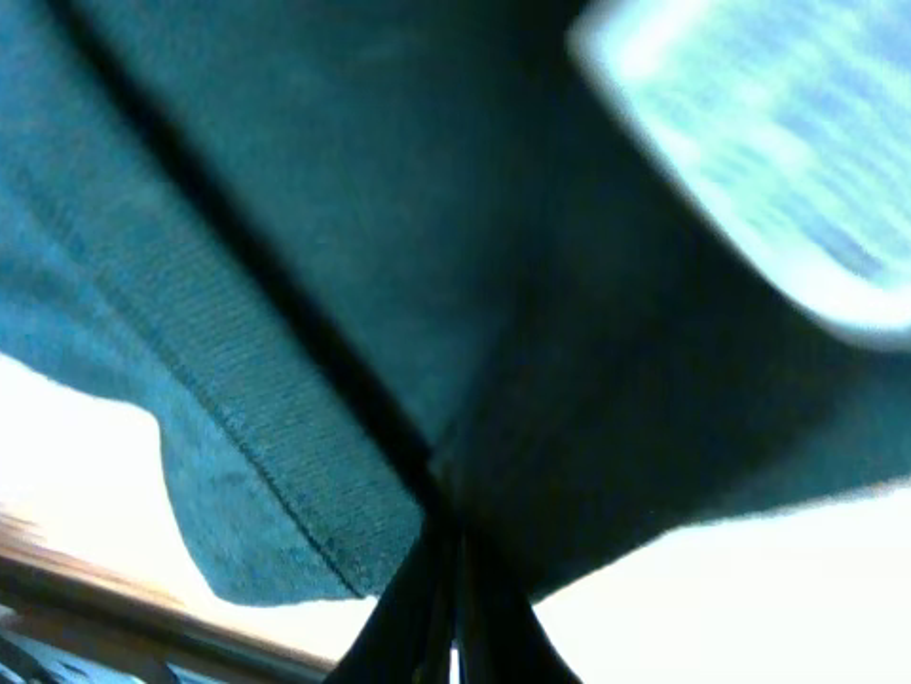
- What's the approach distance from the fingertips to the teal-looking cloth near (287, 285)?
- 4.5 centimeters.
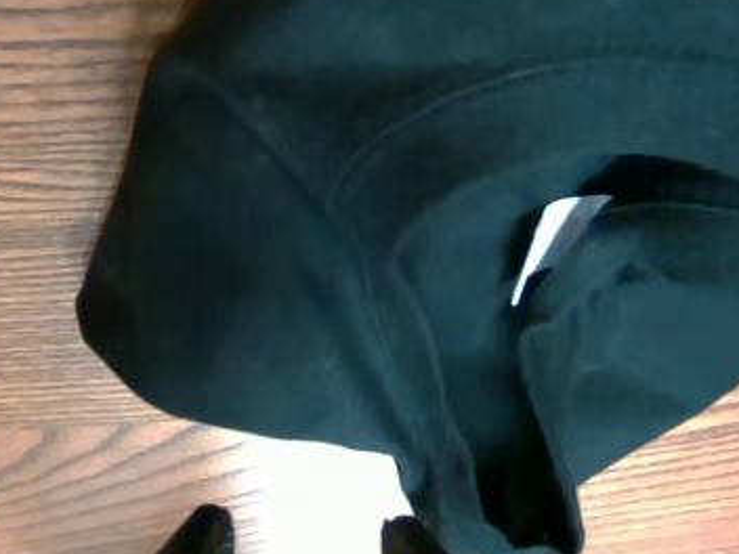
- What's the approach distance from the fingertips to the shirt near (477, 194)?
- 13.4 centimeters.
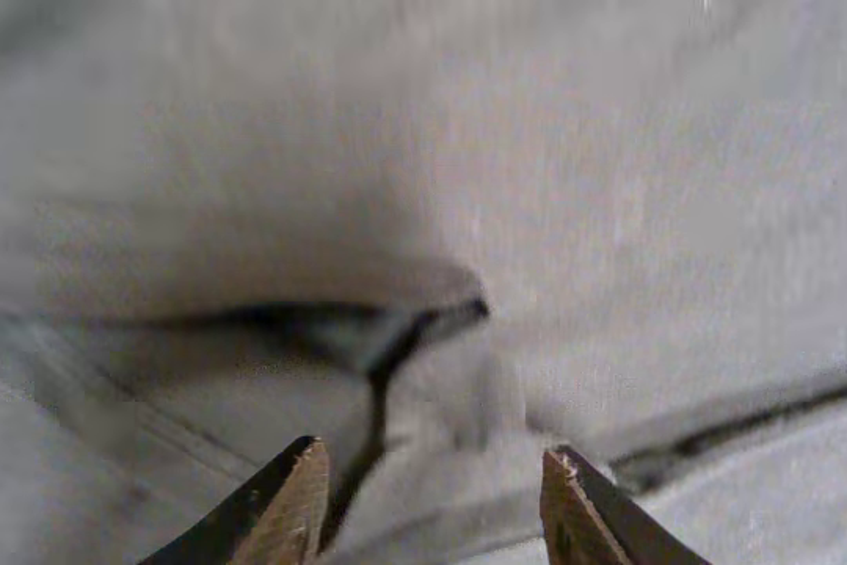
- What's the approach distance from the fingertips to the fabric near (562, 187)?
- 9.4 centimeters.
